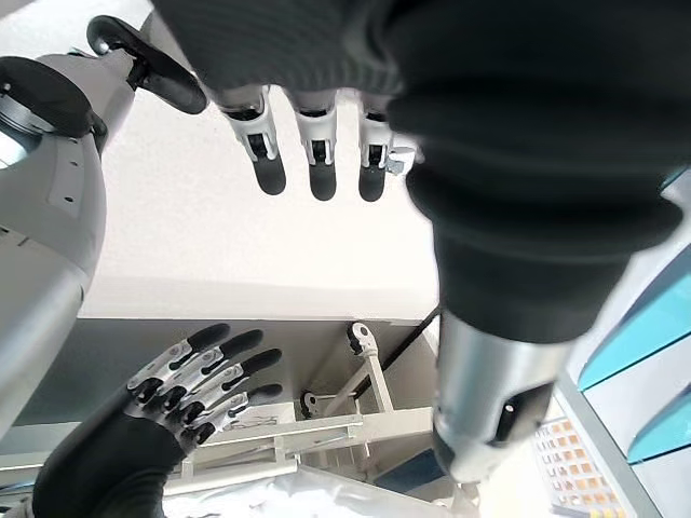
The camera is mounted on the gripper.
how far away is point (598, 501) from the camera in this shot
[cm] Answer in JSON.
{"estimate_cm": 41.9}
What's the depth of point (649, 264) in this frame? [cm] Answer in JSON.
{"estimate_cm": 32.2}
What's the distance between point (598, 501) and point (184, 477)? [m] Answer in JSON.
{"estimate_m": 0.846}
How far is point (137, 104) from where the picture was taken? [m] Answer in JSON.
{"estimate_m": 0.663}
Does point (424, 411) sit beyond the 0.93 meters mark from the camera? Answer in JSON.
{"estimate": true}
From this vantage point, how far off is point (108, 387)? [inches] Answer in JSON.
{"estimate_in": 53.5}
